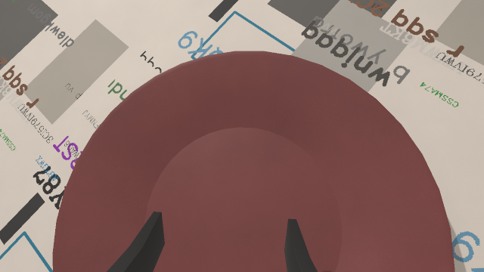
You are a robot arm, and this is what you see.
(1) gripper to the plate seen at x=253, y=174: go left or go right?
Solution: right
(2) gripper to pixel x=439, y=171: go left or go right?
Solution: right
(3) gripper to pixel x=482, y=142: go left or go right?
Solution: right
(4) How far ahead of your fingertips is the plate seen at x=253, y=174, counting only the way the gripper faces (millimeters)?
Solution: 39
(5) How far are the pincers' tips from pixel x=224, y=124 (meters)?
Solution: 0.070
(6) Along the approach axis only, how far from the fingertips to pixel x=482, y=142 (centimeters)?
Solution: 4.3
